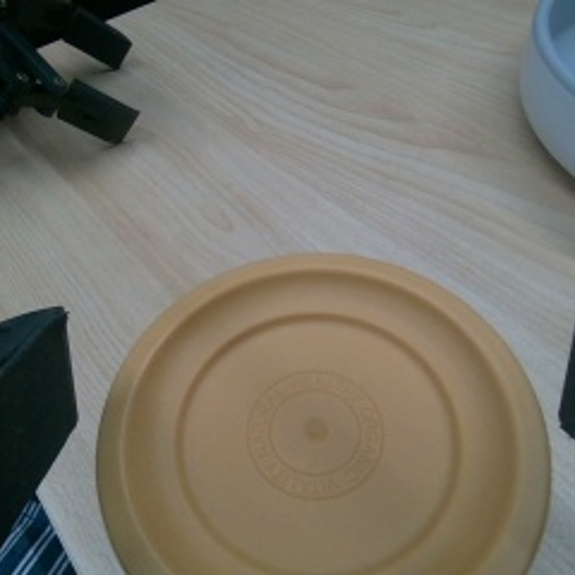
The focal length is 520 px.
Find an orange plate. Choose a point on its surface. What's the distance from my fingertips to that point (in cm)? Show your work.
Where the fingertips would meet: at (306, 317), depth ≈ 11.2 cm
Orange plate: at (324, 444), depth ≈ 9.5 cm
Forward = object depth − fingertip depth = 9.5 − 11.2 = -1.7 cm
Right of the fingertips ≈ 0.2 cm
Down from the fingertips ≈ 2.2 cm
Distance = √(forward² + right² + down²) = √((-1.7)² + 0.2² + 2.2²) = 2.8 cm
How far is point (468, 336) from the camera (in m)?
0.099
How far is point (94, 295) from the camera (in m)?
0.233
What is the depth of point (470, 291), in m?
0.214
